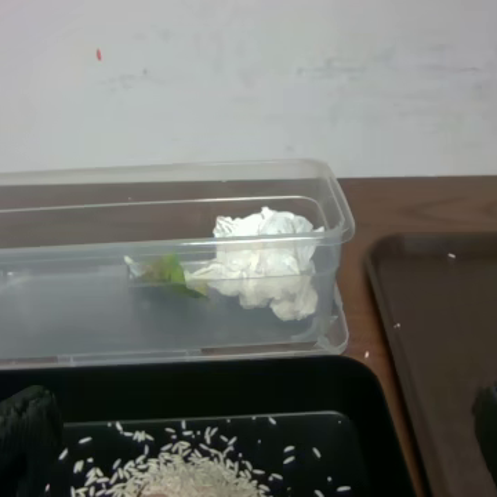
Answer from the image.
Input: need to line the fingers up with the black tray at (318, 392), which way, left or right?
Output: The black tray at (318, 392)? right.
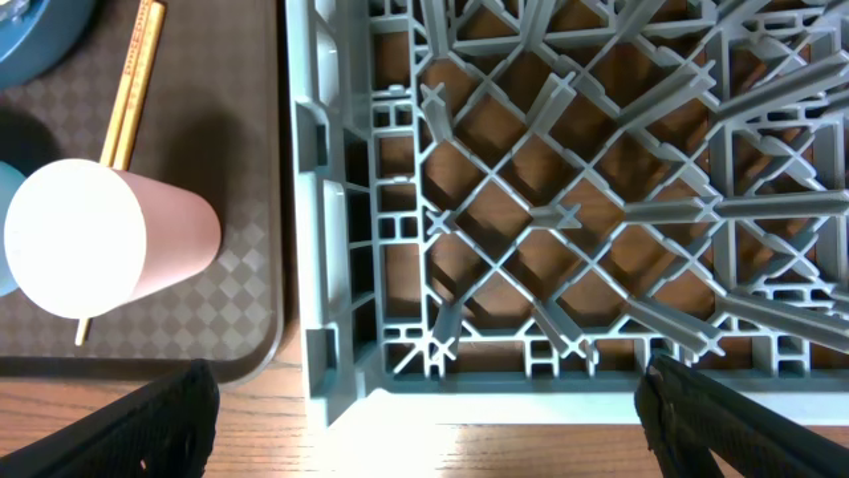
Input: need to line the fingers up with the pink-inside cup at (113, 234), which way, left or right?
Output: The pink-inside cup at (113, 234)? left.
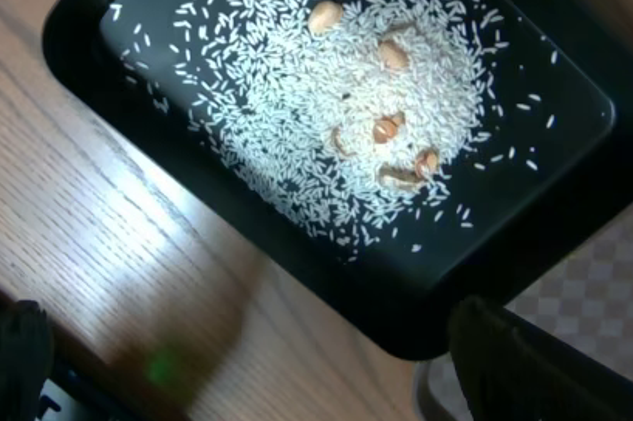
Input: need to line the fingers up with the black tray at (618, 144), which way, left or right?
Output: The black tray at (618, 144)? right.
